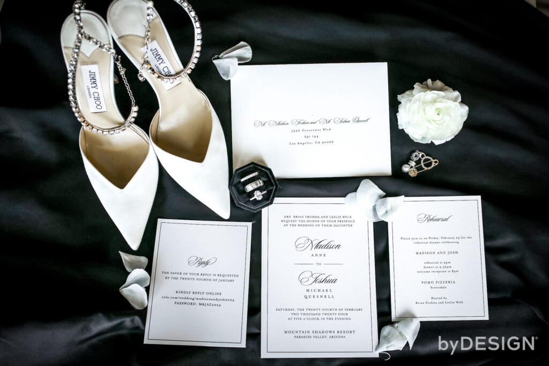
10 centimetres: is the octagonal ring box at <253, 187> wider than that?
No.
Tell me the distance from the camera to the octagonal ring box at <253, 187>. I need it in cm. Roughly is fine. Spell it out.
Forty-nine centimetres.
